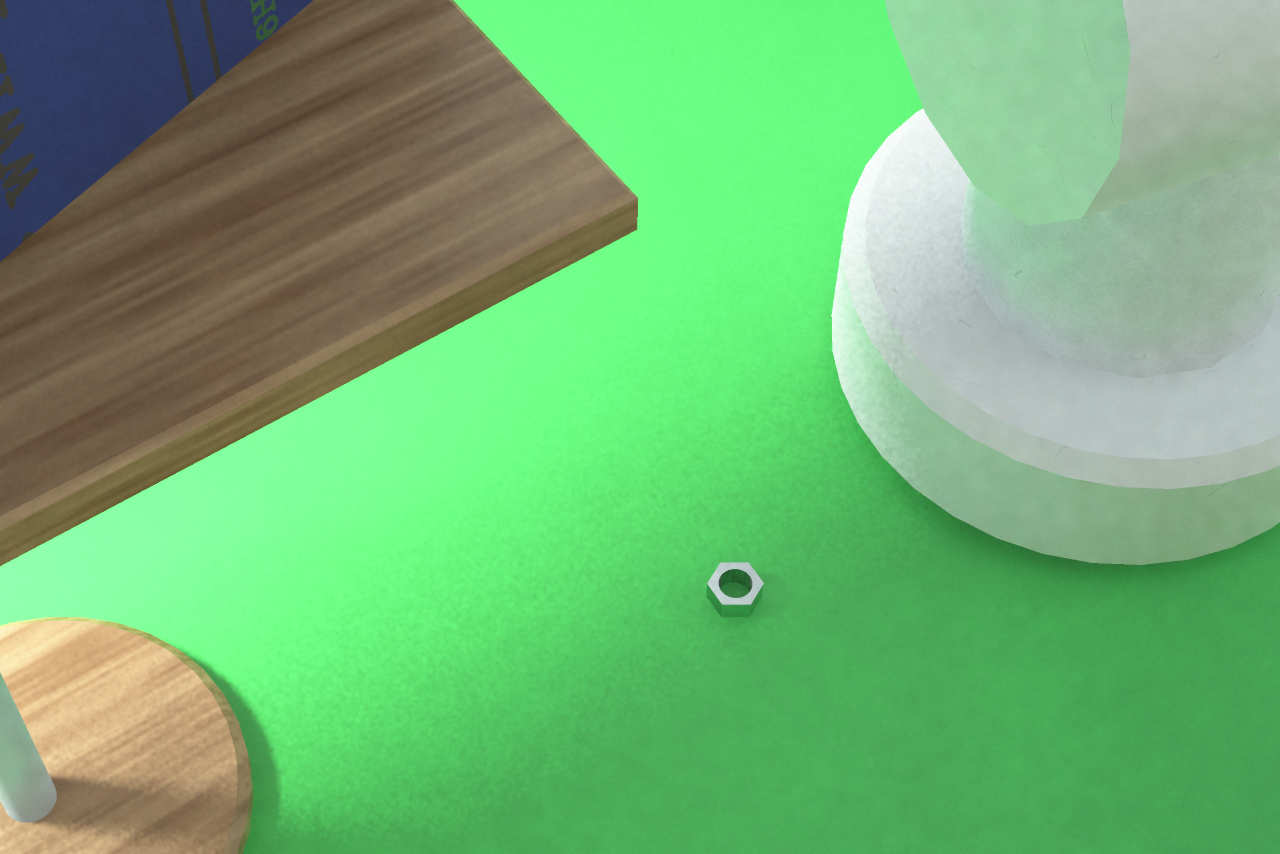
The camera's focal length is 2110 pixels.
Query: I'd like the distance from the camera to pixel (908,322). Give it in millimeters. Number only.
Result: 413
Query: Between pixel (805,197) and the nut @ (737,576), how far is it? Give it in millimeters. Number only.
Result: 104
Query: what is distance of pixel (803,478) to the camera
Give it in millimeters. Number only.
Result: 433
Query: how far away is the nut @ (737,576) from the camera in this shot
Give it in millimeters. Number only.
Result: 416
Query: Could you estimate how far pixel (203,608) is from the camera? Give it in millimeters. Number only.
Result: 413
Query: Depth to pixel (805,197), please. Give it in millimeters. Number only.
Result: 478
